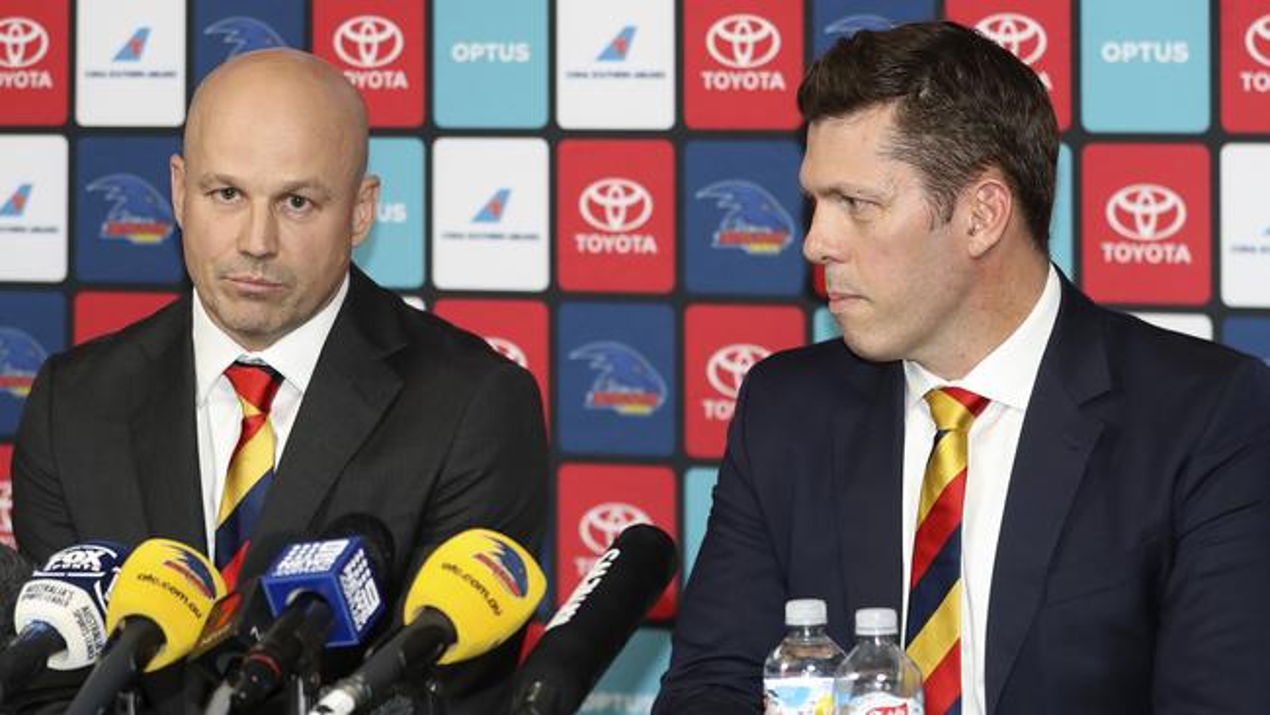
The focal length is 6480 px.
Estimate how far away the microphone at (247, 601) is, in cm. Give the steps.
Edges: (288, 534), (204, 683)
Actual size across the view ≈ 12.5 cm
Size in pixels = √((288 - 204)² + (683 - 534)²) = 171 px
Depth = focal length × actual size / size in pixels = 6480 × 12.5 / 171 = 473.7 cm
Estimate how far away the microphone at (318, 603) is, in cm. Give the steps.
Edges: (390, 535), (227, 714)
Actual size across the view ≈ 17.7 cm
Size in pixels = √((390 - 227)² + (714 - 535)²) = 242 px
Depth = focal length × actual size / size in pixels = 6480 × 17.7 / 242 = 474.0 cm
